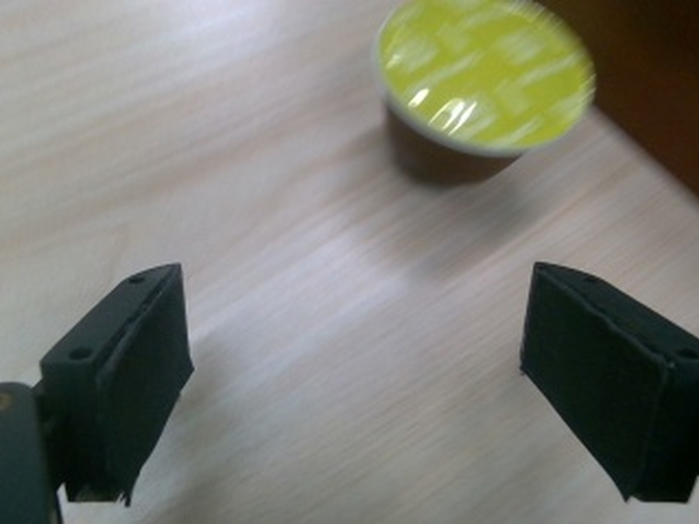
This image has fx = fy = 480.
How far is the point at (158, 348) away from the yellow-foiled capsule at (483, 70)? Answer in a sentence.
The point at (158, 348) and the yellow-foiled capsule at (483, 70) sit about 100 mm from each other.

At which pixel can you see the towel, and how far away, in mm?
This photo doesn't show any towel.

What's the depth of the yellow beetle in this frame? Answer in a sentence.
I don't see any yellow beetle in this image.

